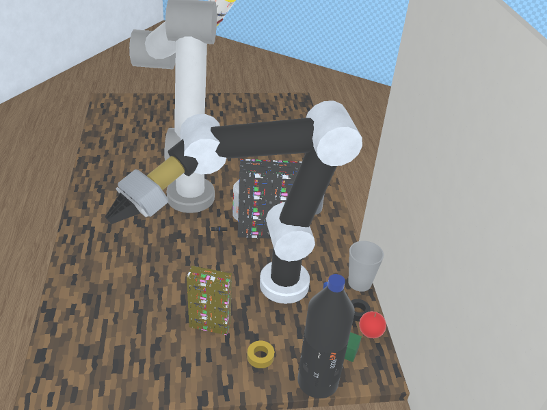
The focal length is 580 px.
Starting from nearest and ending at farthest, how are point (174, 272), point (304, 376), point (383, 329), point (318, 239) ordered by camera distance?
point (304, 376)
point (383, 329)
point (174, 272)
point (318, 239)

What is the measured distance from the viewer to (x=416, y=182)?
2.04 meters

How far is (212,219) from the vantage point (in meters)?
1.63

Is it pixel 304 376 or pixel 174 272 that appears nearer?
pixel 304 376

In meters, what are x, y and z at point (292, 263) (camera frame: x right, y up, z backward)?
(0.044, -0.136, -1.354)

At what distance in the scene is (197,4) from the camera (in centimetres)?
142.2

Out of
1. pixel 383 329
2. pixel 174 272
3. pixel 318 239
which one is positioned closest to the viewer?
pixel 383 329

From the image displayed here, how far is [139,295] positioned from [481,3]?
1161mm

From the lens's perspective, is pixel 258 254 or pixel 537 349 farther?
pixel 258 254

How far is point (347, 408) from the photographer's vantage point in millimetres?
2148

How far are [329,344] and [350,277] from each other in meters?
0.37

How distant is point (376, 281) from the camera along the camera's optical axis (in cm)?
253.3

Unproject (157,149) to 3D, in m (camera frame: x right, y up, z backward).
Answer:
(-0.374, 0.180, -1.878)

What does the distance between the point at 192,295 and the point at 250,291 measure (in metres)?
0.21

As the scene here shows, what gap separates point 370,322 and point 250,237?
425 mm

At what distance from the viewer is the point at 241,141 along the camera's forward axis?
1.21 meters

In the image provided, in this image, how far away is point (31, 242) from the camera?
2.71 meters

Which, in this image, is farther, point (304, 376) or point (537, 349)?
point (537, 349)

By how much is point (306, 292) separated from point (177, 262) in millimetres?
341

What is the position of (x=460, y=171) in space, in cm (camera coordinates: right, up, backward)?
(54.4, 9.8, -169.3)

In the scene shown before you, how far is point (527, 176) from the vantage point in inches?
53.16

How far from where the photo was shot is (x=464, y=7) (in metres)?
1.64

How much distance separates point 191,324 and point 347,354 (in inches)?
14.11
